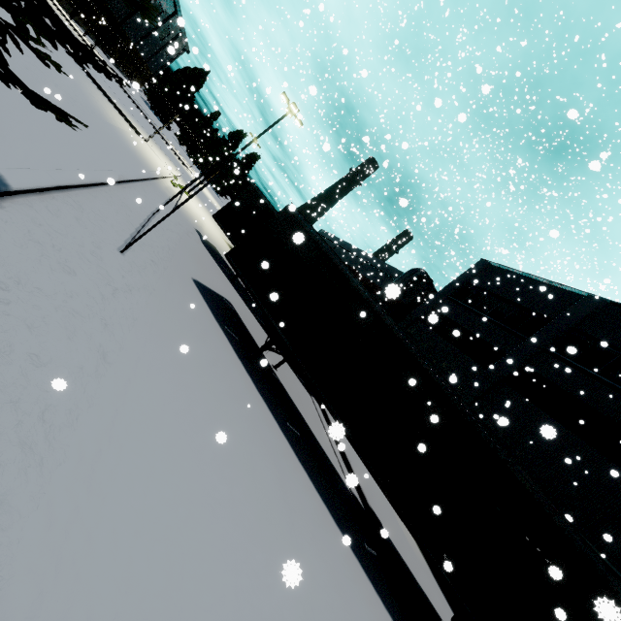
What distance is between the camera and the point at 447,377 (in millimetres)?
18875

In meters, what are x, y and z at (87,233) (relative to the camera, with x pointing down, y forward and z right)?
(-1.49, 6.02, -4.31)

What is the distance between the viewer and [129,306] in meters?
5.63

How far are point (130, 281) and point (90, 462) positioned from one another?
13.0ft

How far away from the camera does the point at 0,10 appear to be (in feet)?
38.2

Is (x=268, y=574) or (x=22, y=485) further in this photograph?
(x=268, y=574)

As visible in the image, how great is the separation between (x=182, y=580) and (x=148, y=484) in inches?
40.1

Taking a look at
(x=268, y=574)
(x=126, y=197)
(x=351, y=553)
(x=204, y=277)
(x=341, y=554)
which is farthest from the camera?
(x=204, y=277)

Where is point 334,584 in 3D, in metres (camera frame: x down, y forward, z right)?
(4.88, 5.53, 0.42)

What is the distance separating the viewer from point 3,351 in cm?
300

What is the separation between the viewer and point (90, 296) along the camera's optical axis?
475cm

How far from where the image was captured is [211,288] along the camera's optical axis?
11.7 m

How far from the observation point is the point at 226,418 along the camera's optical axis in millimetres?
6141

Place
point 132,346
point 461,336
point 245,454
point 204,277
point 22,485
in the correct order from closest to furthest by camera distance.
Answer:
point 22,485 < point 132,346 < point 245,454 < point 204,277 < point 461,336

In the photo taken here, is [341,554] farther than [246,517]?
Yes

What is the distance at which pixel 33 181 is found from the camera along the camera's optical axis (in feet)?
17.0

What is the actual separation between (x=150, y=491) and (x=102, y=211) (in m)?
6.64

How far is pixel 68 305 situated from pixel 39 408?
1767 mm

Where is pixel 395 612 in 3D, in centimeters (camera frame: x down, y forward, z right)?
(676, 695, 190)

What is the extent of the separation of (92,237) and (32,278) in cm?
248

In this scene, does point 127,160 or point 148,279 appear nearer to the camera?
point 148,279

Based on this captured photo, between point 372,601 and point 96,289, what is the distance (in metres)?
7.98

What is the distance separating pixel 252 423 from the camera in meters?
7.04
